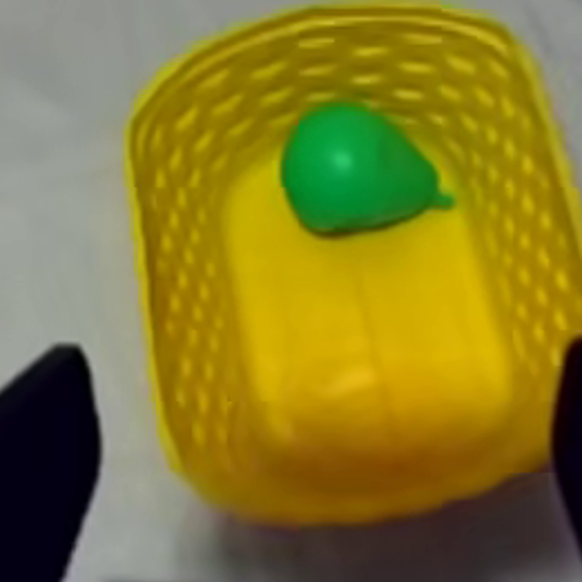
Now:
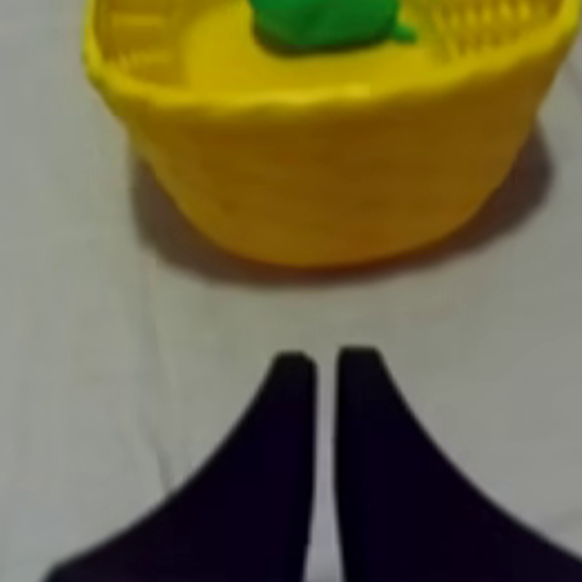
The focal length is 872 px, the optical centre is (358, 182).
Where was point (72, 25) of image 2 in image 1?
[108, 178]
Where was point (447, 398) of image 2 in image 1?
out of view
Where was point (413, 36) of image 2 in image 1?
[451, 202]
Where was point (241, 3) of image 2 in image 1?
[278, 155]
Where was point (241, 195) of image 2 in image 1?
[311, 502]
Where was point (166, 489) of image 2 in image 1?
out of view
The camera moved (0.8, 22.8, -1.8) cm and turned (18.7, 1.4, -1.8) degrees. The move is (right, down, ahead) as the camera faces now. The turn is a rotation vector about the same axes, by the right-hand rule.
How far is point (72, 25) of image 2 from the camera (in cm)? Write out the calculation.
In image 1: (108, 178)
Lens distortion: too large to triangulate
Estimated depth ≈ 45.5 cm
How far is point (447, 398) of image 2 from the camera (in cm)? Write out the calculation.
In image 1: out of view, so can't triangulate
Estimated depth ≈ 30.4 cm
